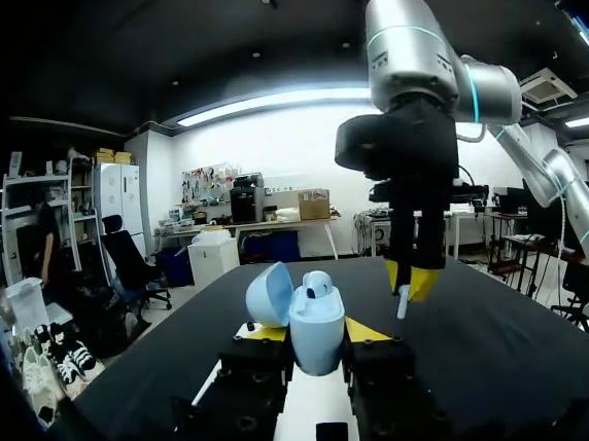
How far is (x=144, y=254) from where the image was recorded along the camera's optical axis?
286.7 centimetres

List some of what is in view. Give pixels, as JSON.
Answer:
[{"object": "light blue earbud case", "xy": [316, 324]}]

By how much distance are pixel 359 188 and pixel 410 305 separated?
2.82 metres

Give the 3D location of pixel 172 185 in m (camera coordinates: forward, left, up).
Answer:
(3.511, 2.248, 0.670)

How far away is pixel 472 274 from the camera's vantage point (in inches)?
14.46

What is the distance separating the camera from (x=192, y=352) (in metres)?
0.24

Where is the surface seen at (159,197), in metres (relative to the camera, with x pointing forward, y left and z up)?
(3.199, 2.332, 0.425)

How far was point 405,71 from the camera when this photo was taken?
0.14 m

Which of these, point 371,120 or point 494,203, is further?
point 494,203

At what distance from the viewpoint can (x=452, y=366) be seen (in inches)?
5.89

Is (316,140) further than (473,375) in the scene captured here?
Yes

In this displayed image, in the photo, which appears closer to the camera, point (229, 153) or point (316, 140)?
point (316, 140)

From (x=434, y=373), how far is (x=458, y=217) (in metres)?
2.88

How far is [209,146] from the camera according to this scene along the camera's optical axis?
335.1 centimetres

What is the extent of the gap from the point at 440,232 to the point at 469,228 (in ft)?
12.05

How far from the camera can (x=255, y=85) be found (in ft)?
8.77

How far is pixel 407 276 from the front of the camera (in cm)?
17.8

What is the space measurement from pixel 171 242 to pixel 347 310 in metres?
3.74
